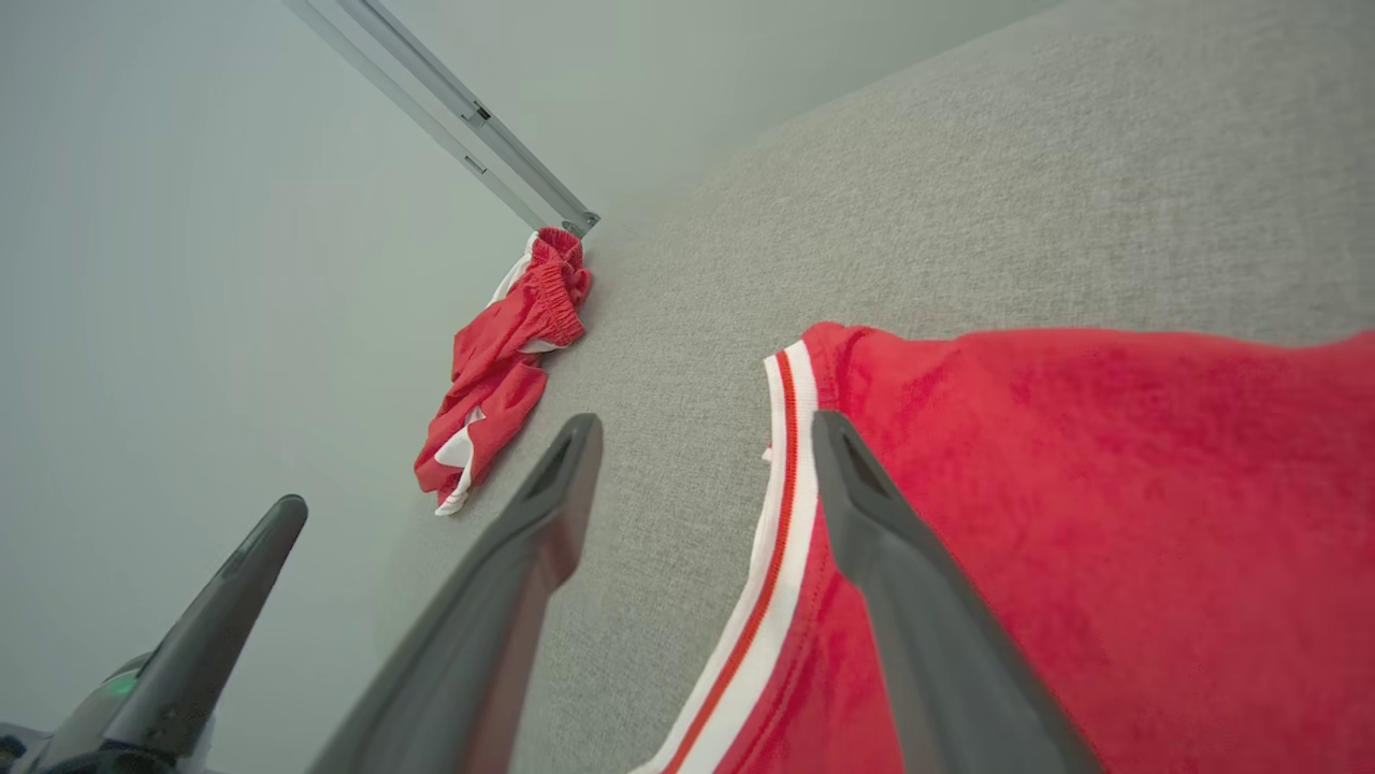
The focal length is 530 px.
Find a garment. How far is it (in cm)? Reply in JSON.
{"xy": [527, 324], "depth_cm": 38.4}
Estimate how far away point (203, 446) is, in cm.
66.9
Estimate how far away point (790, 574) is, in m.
0.153
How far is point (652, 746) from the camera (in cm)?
19.1
